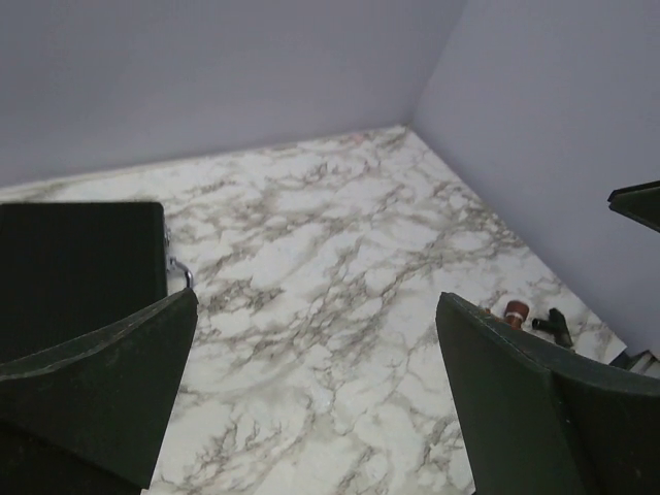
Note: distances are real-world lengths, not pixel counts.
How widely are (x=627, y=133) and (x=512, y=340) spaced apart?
2.636ft

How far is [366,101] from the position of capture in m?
0.93

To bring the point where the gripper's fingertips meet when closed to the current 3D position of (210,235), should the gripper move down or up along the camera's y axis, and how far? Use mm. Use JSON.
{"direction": "up", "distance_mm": 47}

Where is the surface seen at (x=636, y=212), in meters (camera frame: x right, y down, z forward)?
(0.251, -0.033, 0.330)

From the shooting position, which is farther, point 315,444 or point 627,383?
point 315,444

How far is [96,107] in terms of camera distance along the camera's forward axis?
1.997ft

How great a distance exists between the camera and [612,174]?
738mm

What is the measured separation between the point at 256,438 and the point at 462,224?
0.61m

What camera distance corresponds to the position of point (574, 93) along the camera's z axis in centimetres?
75.2

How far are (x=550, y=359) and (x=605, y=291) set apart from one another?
0.88m

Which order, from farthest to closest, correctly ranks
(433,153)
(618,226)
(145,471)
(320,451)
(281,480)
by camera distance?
(433,153)
(618,226)
(320,451)
(281,480)
(145,471)

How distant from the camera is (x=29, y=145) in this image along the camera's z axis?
23.57 inches

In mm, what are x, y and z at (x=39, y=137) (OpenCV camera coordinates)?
(-439, -172, 598)

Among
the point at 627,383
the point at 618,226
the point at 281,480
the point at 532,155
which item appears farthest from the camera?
the point at 532,155

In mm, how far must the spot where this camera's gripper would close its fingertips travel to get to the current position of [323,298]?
509

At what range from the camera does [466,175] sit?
3.253 feet

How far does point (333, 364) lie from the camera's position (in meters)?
0.59

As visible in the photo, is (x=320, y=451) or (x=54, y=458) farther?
(x=320, y=451)

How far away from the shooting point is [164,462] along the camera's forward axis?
1.494 ft

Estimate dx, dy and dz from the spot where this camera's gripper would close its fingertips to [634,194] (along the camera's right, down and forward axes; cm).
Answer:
(25.5, -6.7, 18.0)

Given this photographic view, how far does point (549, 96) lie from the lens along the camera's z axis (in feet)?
2.59

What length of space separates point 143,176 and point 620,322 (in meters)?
0.95

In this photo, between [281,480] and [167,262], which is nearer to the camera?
[281,480]

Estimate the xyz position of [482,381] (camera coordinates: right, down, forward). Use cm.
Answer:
(3.9, 3.4, 10.6)

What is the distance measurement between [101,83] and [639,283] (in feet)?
3.21

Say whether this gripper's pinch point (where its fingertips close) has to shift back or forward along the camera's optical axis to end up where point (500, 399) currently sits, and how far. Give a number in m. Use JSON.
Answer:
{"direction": "back", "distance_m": 0.054}
